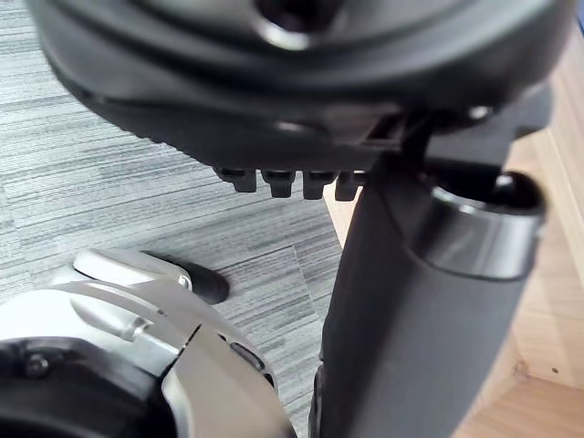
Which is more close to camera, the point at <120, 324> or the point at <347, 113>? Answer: the point at <347, 113>
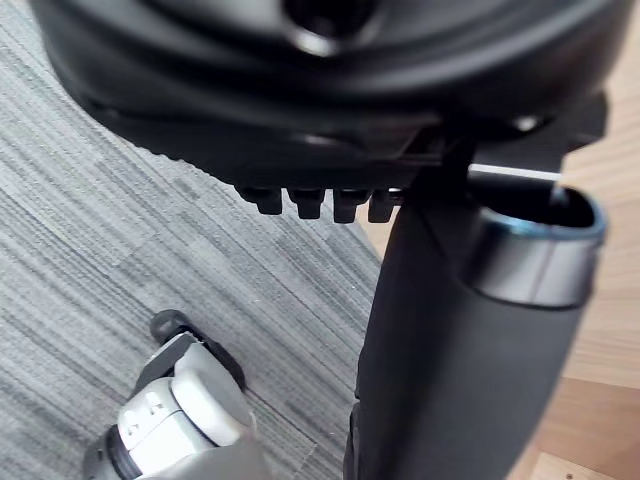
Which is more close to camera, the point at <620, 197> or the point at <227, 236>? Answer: the point at <620, 197>
